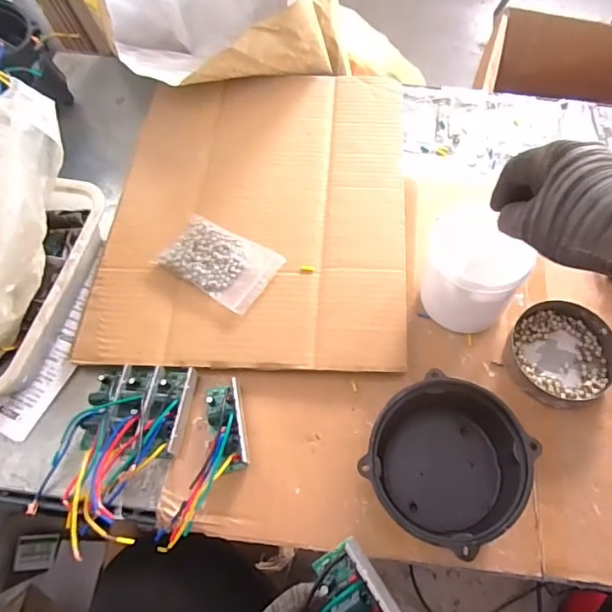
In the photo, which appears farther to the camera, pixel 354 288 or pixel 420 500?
pixel 354 288

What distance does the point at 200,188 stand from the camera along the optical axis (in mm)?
593

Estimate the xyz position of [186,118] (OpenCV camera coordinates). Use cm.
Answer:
(-14.6, -23.1, 63.2)

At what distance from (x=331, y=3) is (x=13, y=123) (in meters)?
0.551

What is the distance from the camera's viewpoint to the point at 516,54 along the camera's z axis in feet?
3.330

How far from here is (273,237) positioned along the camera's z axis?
57.0 centimetres

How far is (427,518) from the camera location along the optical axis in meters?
0.427

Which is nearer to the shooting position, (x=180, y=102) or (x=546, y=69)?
(x=180, y=102)

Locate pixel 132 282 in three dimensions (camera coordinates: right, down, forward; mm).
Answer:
(-180, -25, 546)

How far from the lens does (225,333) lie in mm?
519

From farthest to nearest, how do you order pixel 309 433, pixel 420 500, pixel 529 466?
pixel 309 433 → pixel 420 500 → pixel 529 466

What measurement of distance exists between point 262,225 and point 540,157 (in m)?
0.314

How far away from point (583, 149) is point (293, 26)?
17.18 inches

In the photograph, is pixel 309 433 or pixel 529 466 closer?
pixel 529 466

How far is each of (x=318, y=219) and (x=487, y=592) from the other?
752 millimetres

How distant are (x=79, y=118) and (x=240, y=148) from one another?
0.886 ft

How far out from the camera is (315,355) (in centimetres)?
49.8

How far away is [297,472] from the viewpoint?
0.466 meters

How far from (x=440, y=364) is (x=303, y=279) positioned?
17.0 centimetres

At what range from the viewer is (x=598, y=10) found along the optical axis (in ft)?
5.380

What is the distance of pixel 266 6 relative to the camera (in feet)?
2.570

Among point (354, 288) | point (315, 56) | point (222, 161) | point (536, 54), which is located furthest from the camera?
point (536, 54)

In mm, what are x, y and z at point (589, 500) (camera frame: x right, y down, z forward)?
(259, 178, 435)
